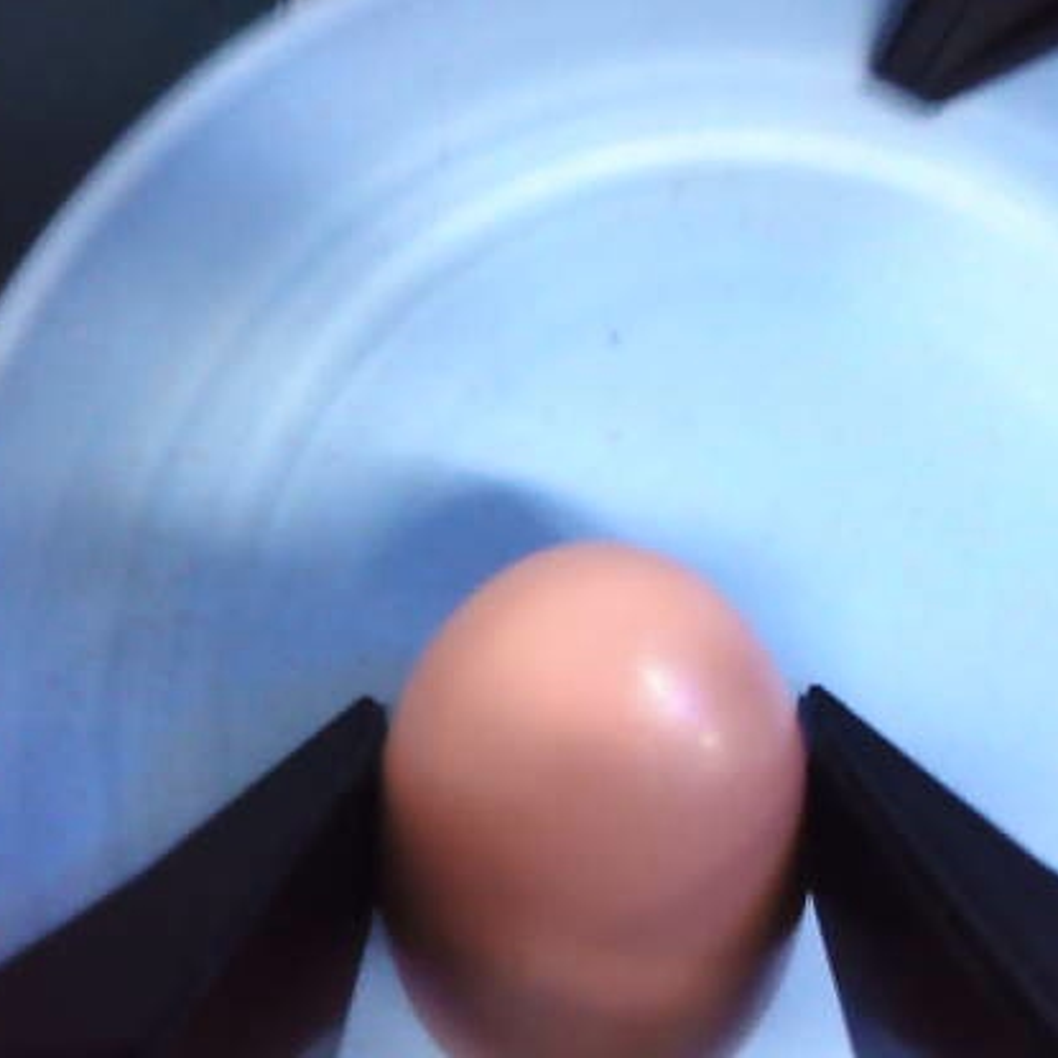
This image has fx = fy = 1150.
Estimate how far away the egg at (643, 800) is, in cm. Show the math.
True span ≈ 3.9 cm
Opposite edges: (383, 800), (804, 800)
Span in the image = 804 − 383 = 421 px
Distance = focal length × true span / span in the image = 1150 × 3.9 / 421 = 10.7 cm
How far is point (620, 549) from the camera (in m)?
0.12
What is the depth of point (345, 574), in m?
0.16
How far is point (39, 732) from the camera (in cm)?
13.3
